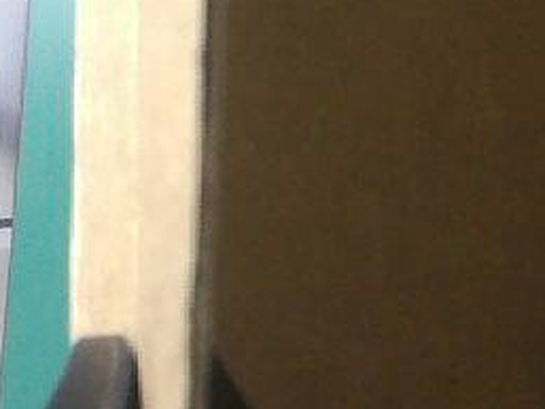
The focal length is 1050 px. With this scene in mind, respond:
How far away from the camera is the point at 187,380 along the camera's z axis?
0.296ft

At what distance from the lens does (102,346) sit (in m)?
0.112

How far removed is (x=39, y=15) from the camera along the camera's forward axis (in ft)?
1.702

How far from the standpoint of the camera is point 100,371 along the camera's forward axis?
0.105 metres
